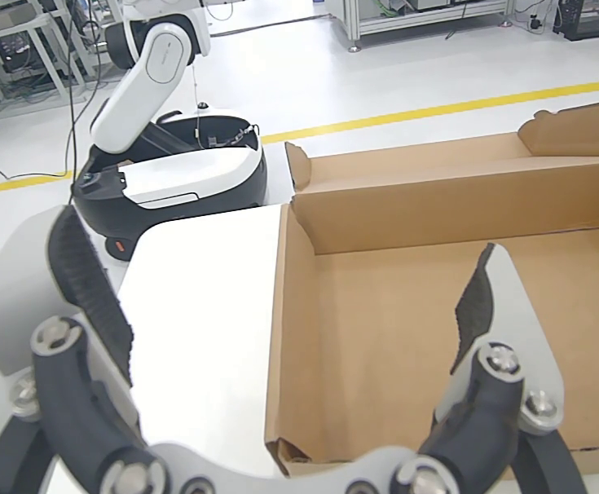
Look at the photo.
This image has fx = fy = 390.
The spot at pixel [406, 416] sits 26.9 cm from the camera.
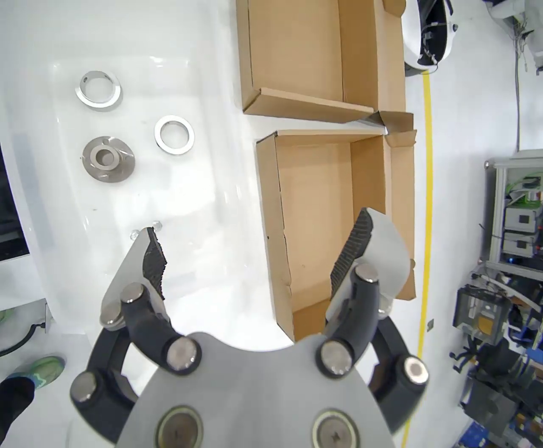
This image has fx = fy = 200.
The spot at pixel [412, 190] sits 52.3 cm from the camera.
